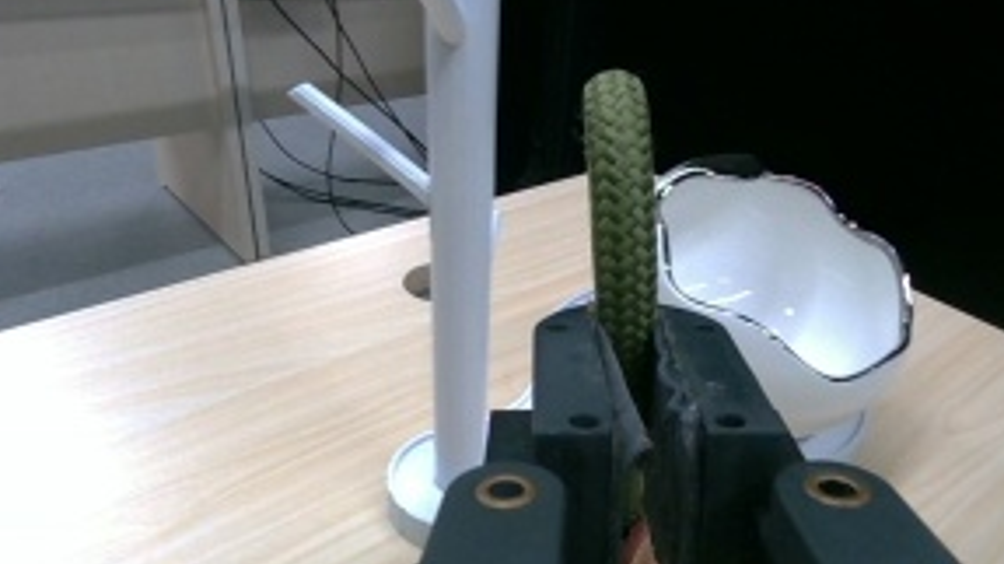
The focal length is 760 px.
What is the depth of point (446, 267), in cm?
25.0
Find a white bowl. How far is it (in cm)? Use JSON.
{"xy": [771, 267], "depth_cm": 38.3}
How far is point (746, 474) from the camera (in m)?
0.079
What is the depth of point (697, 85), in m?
1.222
